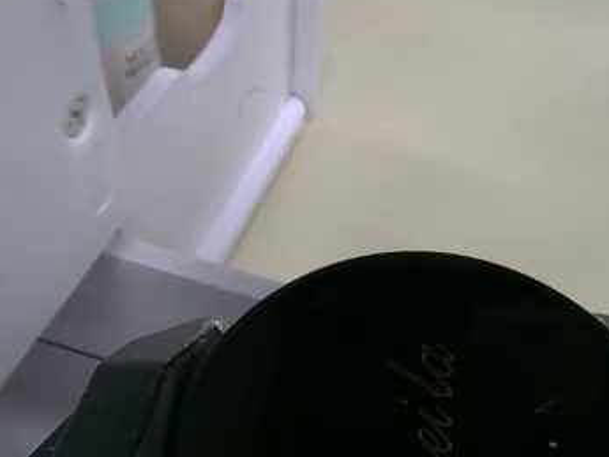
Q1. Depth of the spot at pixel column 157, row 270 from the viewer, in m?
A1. Close to 0.12 m.

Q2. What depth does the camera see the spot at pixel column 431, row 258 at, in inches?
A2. About 3 in from the camera.

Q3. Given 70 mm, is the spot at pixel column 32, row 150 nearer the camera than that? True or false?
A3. False.

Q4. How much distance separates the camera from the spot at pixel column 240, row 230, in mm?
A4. Maybe 206 mm.

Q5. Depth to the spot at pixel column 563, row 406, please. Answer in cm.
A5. The camera is 7 cm from the spot at pixel column 563, row 406.

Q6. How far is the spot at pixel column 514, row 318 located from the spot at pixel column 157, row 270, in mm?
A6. roughly 70 mm

